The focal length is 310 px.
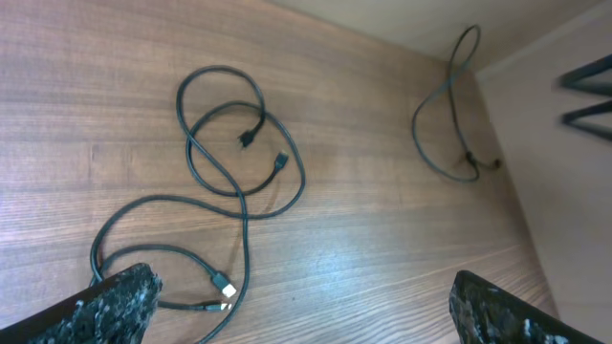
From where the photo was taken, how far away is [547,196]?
77.9 cm

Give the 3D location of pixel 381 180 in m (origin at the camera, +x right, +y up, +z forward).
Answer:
(0.135, -0.013, 0.561)

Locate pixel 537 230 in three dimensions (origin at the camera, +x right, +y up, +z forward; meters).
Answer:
(0.601, -0.150, 0.797)

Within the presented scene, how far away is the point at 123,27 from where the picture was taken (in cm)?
39.0

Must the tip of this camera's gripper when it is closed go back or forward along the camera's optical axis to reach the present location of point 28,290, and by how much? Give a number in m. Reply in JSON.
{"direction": "forward", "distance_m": 0.175}

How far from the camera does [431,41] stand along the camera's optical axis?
0.744 m

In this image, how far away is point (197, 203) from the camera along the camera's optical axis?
0.372 m

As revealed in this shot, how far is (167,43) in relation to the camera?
41.5 centimetres

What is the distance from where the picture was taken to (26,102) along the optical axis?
0.311m

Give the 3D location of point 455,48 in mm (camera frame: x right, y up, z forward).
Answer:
(381, 319, 787)

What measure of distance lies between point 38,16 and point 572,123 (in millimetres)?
655

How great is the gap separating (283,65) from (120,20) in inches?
9.32

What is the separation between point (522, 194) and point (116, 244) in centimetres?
92.7

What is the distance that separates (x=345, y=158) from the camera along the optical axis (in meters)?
0.530

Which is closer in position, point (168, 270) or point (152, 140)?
point (168, 270)

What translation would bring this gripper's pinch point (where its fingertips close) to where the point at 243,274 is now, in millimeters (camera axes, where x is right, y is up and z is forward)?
(-76, -90, 281)

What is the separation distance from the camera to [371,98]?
0.618 m

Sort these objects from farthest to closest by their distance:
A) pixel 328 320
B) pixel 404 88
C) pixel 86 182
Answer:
pixel 404 88
pixel 328 320
pixel 86 182

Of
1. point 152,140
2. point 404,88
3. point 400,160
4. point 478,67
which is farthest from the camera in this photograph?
point 478,67

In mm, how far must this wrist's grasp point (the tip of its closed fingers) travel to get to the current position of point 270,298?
317

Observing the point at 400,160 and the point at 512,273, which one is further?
the point at 512,273

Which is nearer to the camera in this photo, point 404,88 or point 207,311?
point 207,311

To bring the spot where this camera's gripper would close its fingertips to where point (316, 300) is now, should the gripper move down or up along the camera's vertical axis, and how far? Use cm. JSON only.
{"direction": "down", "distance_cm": 13.9}

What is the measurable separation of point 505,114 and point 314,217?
2.347 feet

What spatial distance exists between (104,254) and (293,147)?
10.79 inches

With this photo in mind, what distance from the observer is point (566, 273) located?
2.462ft

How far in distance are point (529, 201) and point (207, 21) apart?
0.871m
